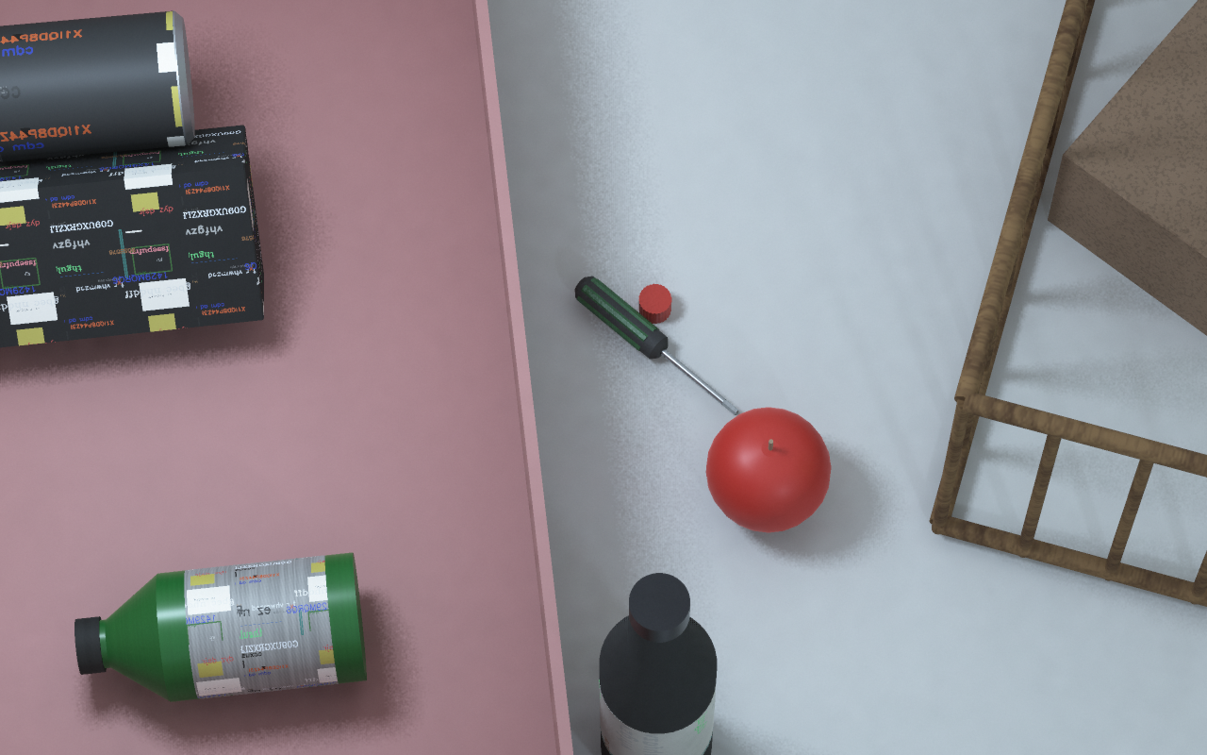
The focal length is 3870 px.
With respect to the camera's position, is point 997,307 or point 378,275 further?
point 378,275

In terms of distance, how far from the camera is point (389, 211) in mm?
2213

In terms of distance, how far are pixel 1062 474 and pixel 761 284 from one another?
0.663ft

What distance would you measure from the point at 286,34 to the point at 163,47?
0.572 feet

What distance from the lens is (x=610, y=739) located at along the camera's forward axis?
2023mm

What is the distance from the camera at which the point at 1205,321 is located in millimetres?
2169

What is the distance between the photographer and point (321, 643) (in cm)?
204.7

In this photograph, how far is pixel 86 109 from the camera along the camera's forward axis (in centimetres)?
209.1

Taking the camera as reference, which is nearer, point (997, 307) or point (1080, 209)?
point (997, 307)

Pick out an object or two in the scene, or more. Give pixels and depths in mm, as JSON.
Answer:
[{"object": "bottle", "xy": [234, 629], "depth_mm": 2044}, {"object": "screwdriver", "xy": [635, 328], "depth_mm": 2169}]

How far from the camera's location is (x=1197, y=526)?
2.139 m

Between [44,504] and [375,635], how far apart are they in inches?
7.90

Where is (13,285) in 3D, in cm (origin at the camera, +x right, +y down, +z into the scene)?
(-32.3, -5.0, 212.2)

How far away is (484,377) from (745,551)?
0.178m

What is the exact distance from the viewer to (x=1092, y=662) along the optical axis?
210.8 cm

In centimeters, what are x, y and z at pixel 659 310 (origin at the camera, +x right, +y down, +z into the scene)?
(3.2, -3.7, 217.6)

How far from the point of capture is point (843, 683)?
2105 millimetres
